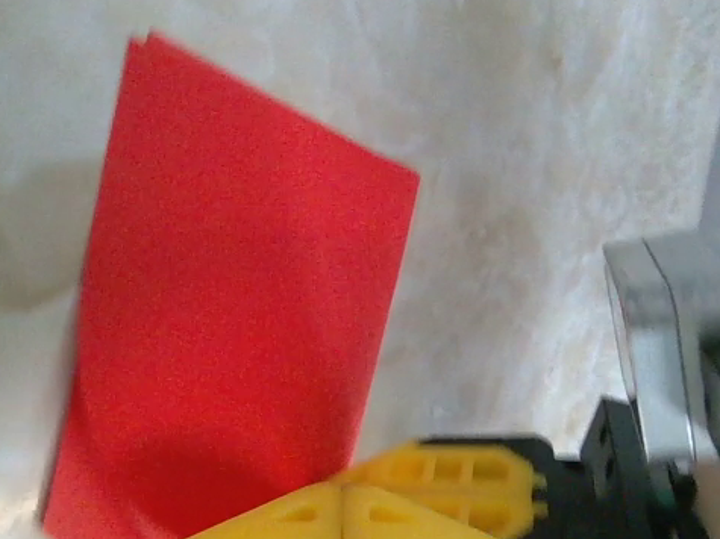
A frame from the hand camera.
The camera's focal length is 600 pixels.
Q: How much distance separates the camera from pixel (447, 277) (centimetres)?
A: 21.5 centimetres
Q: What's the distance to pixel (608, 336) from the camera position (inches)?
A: 15.4 inches
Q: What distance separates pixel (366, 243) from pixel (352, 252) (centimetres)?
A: 0.7 centimetres
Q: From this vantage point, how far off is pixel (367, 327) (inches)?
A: 7.1 inches
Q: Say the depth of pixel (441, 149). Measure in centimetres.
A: 19.8 centimetres
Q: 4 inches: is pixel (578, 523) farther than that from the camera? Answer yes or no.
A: Yes
